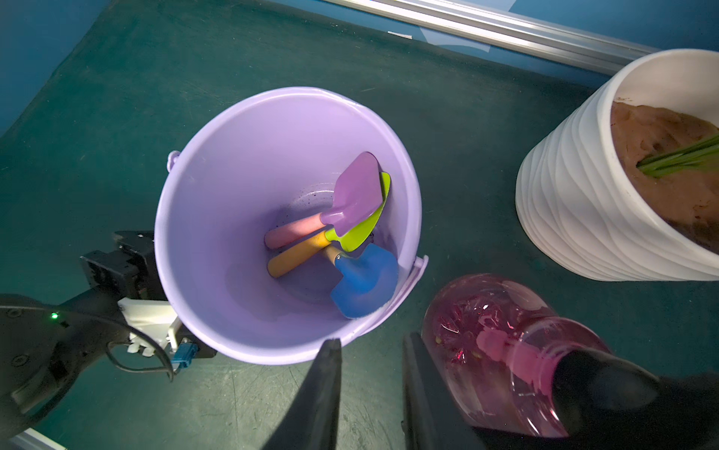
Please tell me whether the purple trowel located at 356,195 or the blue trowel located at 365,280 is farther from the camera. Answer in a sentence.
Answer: Depth comparison of the purple trowel located at 356,195 and the blue trowel located at 365,280: the farther is the purple trowel.
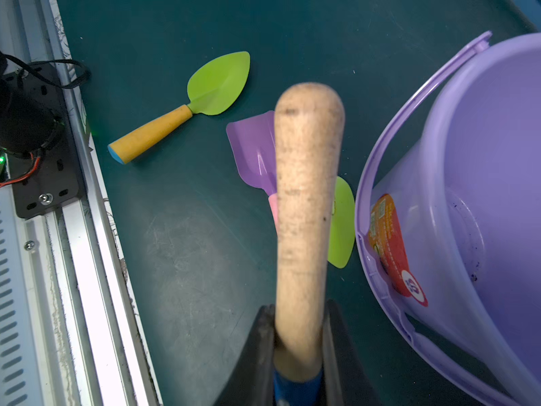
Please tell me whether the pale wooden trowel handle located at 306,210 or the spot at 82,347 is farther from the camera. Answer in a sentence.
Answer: Depth comparison of the pale wooden trowel handle located at 306,210 and the spot at 82,347: the farther is the spot at 82,347.
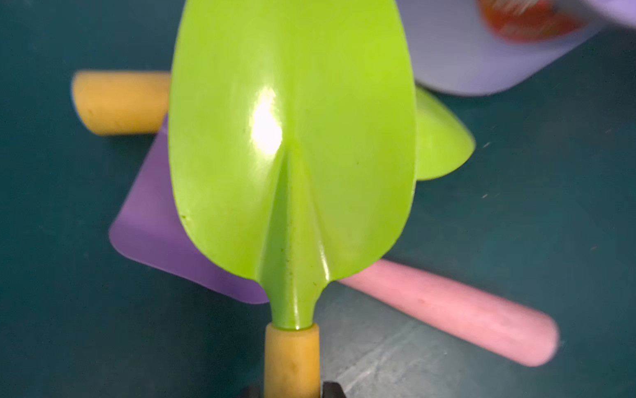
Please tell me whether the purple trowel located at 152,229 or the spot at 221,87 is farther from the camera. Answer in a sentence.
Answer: Depth comparison of the purple trowel located at 152,229 and the spot at 221,87: the farther is the purple trowel located at 152,229.
